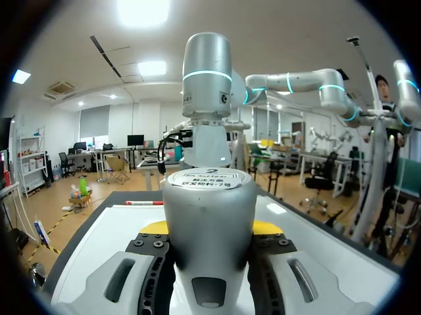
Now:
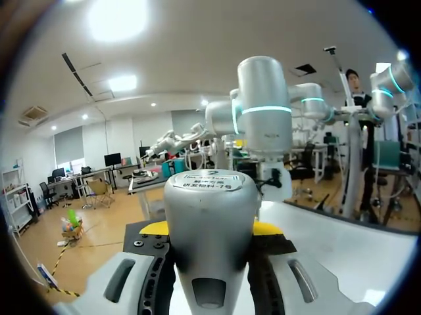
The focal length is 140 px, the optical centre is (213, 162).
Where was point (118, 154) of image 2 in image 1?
[142, 136]
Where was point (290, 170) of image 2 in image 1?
[308, 178]
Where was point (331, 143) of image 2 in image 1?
[356, 158]
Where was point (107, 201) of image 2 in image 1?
[122, 178]
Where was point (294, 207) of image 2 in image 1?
[291, 211]
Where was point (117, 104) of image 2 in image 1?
[146, 88]
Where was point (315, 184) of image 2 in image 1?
[332, 198]
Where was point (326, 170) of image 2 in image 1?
[346, 186]
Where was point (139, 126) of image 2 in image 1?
[166, 111]
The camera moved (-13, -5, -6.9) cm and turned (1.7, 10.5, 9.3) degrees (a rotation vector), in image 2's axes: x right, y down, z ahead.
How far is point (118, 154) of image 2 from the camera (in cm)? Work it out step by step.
In image 1: (142, 136)
Lens distortion: too large to triangulate
Depth by eye ≈ 367.2 cm
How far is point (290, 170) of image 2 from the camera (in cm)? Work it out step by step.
In image 1: (308, 178)
Lens distortion: too large to triangulate
Depth by eye ≈ 196.4 cm
